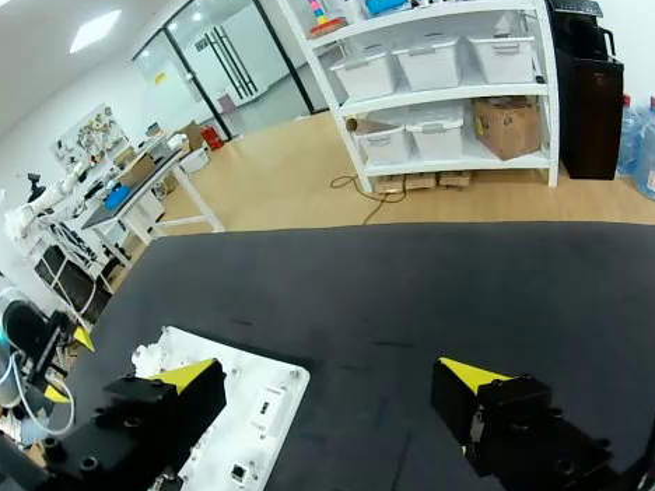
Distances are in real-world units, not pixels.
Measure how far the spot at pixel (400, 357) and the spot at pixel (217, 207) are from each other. 93 in
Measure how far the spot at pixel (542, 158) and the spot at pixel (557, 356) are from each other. 54 in
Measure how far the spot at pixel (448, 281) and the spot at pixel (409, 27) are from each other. 64 in
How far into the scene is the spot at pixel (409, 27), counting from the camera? 51 in
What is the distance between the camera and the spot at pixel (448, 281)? 12 in
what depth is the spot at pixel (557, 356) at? 8 in
